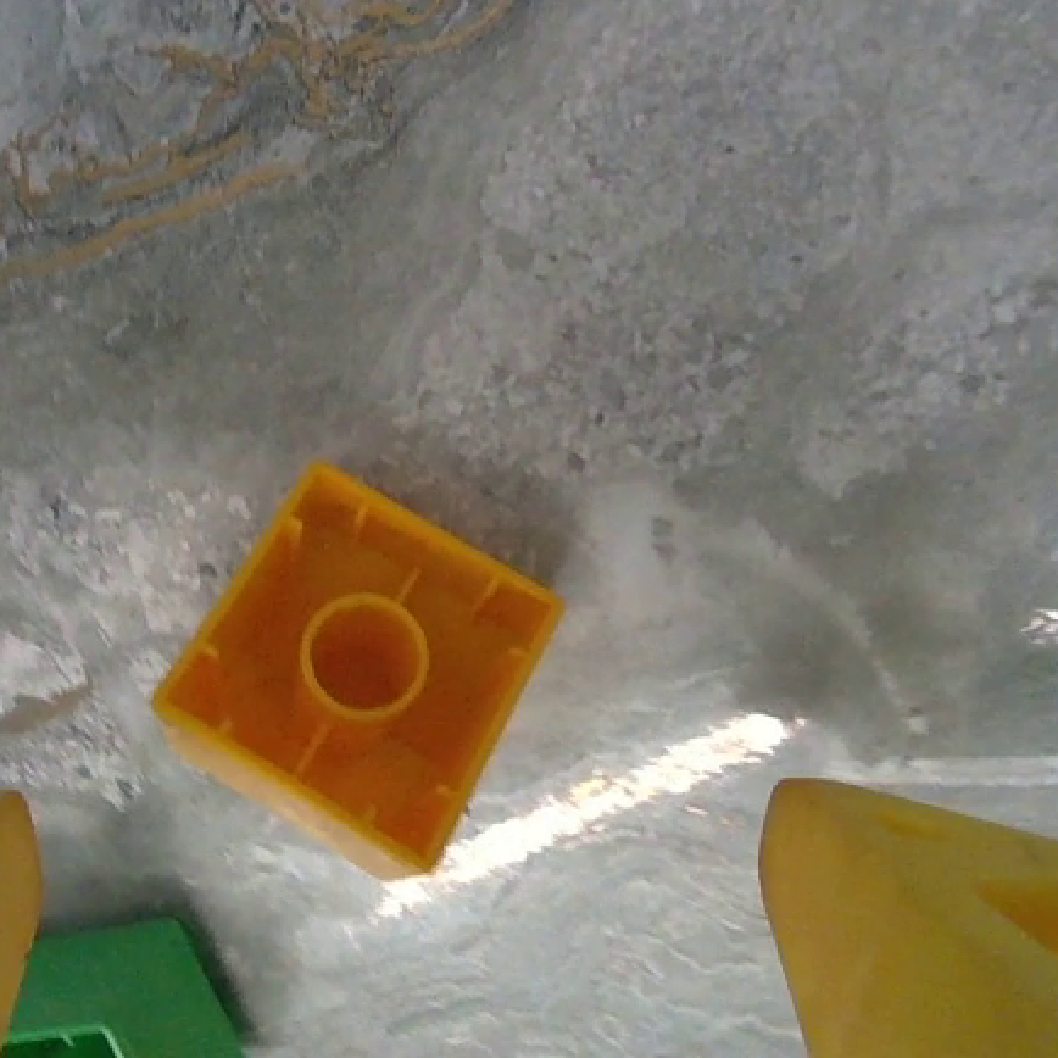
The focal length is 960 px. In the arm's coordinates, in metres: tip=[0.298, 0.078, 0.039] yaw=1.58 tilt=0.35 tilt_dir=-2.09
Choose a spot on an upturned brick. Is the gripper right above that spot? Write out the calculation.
Upturned brick: at (359, 664)
Spot straight below the gripper: (401, 834)
Gap right in the picture ≈ -0.009 m
Gap up in the picture ≈ 0.010 m
Picture right, in the arm's axes = (cos(yaw), sin(yaw)) = (cos(1.58), sin(1.58)) = (-0.009, 1.000)
Picture up, in the arm's axes = (-sin(yaw), cos(yaw)) = (-1.000, -0.009)
Move = gap right · picture right + gap up · picture up = -0.009 · (-0.009, 1.000) + 0.010 · (-1.000, -0.009) = (-0.010, -0.009) m
Target = tip + move = (0.298, 0.078) + (-0.010, -0.009) = (0.288, 0.069) m
Distance to move = √((-0.010)² + (-0.009)²) = 0.013 m
Lined up (within 0.02 m)? 0.013 < 0.02, so yes
